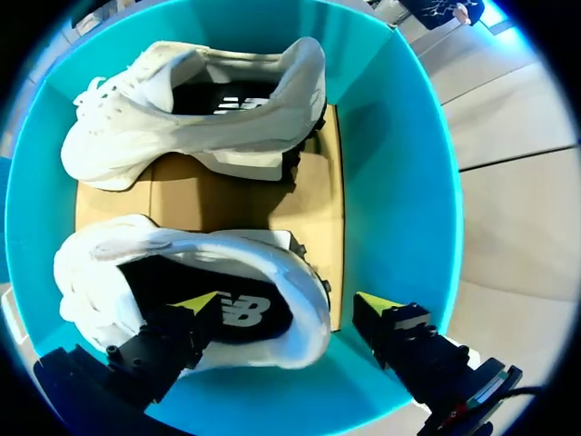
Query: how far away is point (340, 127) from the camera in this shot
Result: 20.0 cm
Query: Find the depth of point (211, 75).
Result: 11.6 cm
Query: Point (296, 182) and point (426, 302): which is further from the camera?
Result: Point (296, 182)
